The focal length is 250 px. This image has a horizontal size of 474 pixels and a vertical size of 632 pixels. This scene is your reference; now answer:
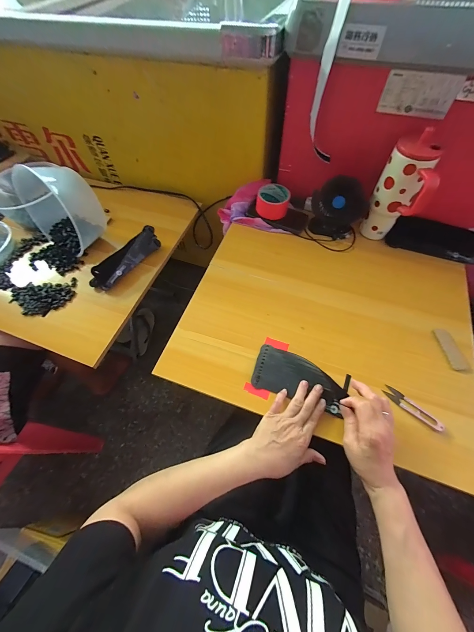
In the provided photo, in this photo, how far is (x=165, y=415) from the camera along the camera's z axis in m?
0.987

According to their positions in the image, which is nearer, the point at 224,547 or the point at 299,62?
the point at 224,547

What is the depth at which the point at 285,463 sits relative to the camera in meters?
0.390

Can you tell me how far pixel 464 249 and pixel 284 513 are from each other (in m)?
0.896

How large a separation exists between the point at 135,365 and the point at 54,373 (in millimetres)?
324

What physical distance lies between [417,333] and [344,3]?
614 millimetres

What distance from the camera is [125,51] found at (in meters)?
0.654

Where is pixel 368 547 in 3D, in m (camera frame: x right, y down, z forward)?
(0.220, 0.387, 0.412)

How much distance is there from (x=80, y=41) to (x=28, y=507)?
139.3 centimetres

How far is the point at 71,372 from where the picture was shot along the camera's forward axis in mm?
1096

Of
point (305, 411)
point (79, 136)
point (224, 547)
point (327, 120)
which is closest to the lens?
point (224, 547)

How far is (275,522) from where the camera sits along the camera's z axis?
1.378 ft

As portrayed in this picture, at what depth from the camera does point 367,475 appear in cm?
35.1

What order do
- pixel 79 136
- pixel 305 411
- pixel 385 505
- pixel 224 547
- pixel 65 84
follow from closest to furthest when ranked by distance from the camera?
pixel 224 547 → pixel 385 505 → pixel 305 411 → pixel 65 84 → pixel 79 136

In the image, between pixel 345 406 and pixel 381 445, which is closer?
pixel 381 445

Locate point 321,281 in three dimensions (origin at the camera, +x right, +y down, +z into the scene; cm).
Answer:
(22.4, -9.1, 65.8)

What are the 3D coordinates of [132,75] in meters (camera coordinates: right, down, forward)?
(-0.294, -0.678, 0.696)

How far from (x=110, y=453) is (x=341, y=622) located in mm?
933

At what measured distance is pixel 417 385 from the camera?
0.508 m

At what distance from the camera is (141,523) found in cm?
32.0

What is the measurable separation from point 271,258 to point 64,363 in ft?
3.260

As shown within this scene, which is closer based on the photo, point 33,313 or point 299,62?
point 299,62

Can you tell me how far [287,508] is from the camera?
0.436m
